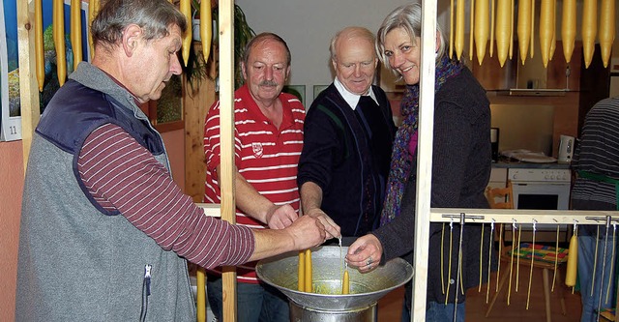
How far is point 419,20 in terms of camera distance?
1566 millimetres

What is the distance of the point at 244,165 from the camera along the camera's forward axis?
191 cm

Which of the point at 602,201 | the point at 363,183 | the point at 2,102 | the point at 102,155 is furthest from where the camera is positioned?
the point at 602,201

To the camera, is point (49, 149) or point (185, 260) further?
point (185, 260)

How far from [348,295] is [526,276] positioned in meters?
3.60

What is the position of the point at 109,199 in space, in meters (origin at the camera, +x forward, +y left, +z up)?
(1.06, 0.35, -0.07)

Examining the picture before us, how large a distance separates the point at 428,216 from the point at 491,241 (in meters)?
0.19

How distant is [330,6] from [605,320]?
3.12 m

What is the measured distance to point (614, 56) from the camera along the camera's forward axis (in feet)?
15.7

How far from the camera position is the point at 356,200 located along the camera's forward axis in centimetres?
196

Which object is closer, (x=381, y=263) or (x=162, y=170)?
(x=162, y=170)

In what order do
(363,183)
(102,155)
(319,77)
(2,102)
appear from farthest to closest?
1. (319,77)
2. (363,183)
3. (2,102)
4. (102,155)

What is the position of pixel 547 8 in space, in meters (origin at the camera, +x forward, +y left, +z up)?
(1.40, -0.56, 0.36)

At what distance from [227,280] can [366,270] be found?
0.35m

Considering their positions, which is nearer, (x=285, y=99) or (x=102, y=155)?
(x=102, y=155)

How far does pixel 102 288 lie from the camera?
113 cm

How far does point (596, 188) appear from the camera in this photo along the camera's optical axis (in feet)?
8.39

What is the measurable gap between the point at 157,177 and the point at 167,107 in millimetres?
2341

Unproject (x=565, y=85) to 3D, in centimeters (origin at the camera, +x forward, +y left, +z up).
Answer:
(522, -223, 66)

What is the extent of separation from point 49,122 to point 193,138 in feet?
8.85

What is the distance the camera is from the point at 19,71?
1.49 m

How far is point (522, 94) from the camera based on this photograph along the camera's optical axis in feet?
17.1

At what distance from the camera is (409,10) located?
1.58m
